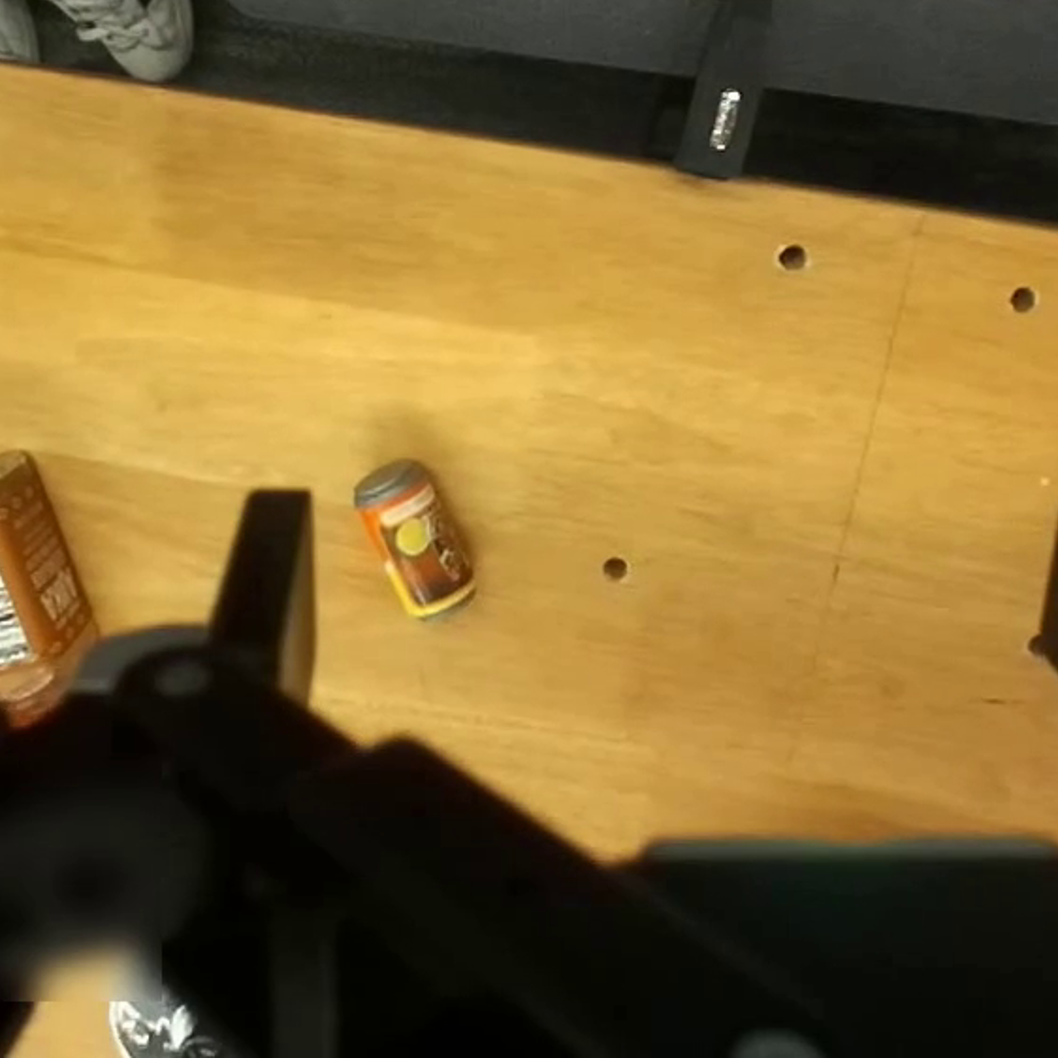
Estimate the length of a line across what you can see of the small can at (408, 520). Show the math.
Physical span ~ 5.8 cm
Endpoints: (381, 466), (451, 608)
Span in the image = sqrt((451 - 381)**2 + (608 - 466)**2) = 158 px
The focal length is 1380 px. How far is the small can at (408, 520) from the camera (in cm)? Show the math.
Distance from the camera = focal length * physical span / span in the image = 1380 * 5.8 / 158 = 50.7 cm
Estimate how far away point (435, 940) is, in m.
0.080
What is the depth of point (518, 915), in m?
0.080
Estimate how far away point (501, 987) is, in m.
0.076
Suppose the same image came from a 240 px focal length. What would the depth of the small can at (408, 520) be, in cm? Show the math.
Distance from the camera = focal length * physical span / span in the image = 240 * 5.8 / 158 = 8.8 cm
